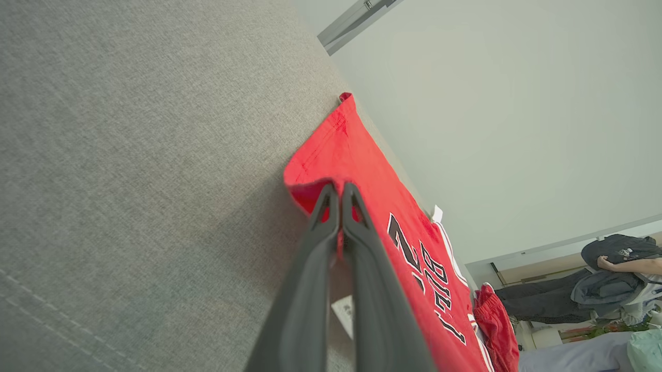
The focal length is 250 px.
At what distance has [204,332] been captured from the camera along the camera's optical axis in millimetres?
137

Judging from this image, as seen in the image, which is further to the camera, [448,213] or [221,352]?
[448,213]

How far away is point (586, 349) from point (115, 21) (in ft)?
7.785

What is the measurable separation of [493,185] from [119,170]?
0.885m

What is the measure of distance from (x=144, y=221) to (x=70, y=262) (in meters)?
0.034

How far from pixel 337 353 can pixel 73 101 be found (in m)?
0.224

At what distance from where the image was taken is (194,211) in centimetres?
14.6

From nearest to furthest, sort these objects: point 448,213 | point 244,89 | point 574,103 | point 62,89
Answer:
1. point 62,89
2. point 244,89
3. point 574,103
4. point 448,213

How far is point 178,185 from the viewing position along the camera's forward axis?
0.473 feet

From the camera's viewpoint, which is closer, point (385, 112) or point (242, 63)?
point (242, 63)

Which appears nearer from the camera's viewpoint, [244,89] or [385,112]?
[244,89]

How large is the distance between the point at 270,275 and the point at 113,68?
154mm

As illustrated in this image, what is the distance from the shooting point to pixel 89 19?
134mm

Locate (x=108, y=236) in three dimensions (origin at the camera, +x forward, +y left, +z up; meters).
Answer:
(0.118, 0.108, -0.029)

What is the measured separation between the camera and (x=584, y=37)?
53.9 centimetres

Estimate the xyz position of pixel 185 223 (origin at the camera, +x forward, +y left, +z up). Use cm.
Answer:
(14.2, 8.3, -2.6)

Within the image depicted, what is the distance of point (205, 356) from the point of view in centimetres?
13.5

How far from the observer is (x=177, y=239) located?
137 mm

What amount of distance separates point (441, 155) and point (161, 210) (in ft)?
2.544

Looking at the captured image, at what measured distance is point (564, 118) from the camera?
62.8cm

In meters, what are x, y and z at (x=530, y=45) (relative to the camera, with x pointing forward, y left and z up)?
(0.578, -0.468, 0.312)

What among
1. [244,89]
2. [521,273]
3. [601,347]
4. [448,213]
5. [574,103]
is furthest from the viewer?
[521,273]

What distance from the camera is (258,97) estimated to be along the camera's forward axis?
21.0cm
